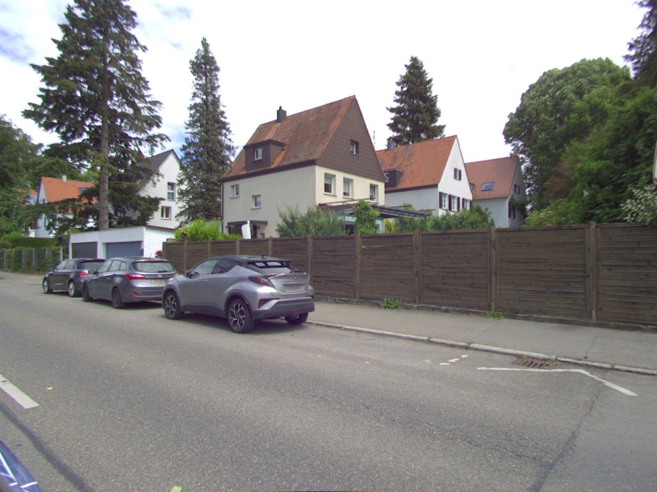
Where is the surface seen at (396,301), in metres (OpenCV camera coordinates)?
(1.76, 1.41, 10.76)

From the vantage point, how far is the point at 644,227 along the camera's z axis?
7.45 m

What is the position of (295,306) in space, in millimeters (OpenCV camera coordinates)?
(-654, 1169, 8154)

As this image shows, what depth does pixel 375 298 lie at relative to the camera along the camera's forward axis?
11146 mm

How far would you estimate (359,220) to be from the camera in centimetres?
2688

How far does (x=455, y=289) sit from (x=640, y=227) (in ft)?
12.1

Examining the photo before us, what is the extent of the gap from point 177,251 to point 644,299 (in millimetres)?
16310

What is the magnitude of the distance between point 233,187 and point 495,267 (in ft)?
76.7

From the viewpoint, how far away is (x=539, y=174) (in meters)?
42.8

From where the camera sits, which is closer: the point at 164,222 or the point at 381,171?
the point at 381,171

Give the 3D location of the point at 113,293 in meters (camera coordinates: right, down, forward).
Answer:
(-6.35, 1.37, 11.96)

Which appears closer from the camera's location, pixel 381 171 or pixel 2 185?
pixel 381 171

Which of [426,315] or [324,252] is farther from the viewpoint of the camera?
[324,252]

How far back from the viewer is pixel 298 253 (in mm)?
13145

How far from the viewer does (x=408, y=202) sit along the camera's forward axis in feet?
118

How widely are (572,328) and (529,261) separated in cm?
152

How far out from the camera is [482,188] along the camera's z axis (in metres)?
46.7

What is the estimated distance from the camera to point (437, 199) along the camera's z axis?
34171 mm

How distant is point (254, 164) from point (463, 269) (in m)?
20.9

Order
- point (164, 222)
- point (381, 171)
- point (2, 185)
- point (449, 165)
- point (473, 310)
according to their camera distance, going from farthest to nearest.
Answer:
point (2, 185), point (164, 222), point (449, 165), point (381, 171), point (473, 310)

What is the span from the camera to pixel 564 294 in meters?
8.26

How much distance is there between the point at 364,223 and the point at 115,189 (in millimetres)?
23827

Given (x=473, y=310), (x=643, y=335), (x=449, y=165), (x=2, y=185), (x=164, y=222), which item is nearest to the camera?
(x=643, y=335)
